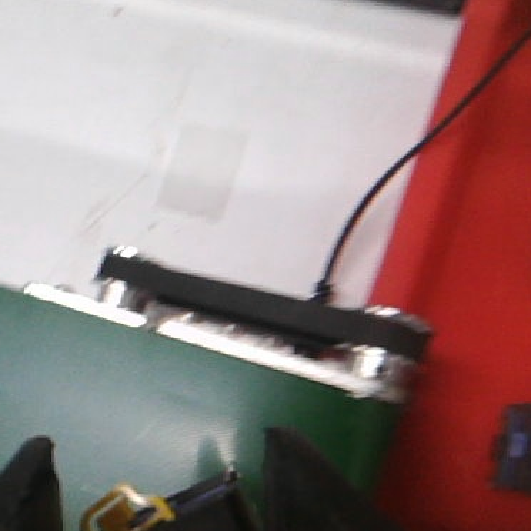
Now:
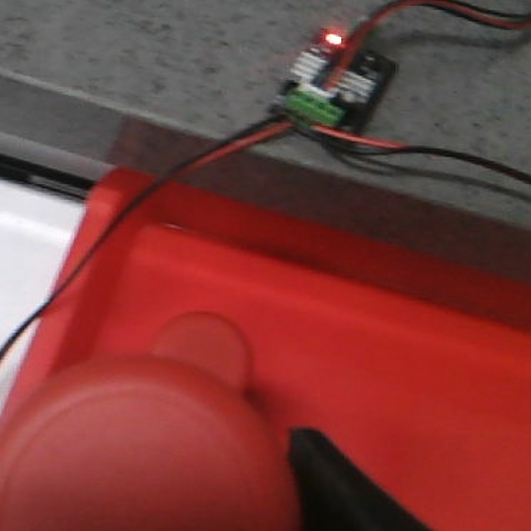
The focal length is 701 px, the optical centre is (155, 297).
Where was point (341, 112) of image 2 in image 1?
out of view
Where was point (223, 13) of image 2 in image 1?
out of view
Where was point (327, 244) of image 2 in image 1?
out of view
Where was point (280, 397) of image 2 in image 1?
out of view
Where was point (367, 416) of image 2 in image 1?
out of view
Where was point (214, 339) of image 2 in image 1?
out of view
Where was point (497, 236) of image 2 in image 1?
out of view
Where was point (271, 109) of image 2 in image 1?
out of view
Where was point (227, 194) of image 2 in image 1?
out of view
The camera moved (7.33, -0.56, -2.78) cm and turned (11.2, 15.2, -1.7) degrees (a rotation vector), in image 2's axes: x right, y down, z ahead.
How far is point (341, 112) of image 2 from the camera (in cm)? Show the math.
In image 1: out of view, so can't triangulate
Depth ≈ 26.1 cm
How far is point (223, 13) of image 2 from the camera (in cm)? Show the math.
In image 1: out of view, so can't triangulate
Depth ≈ 29.1 cm
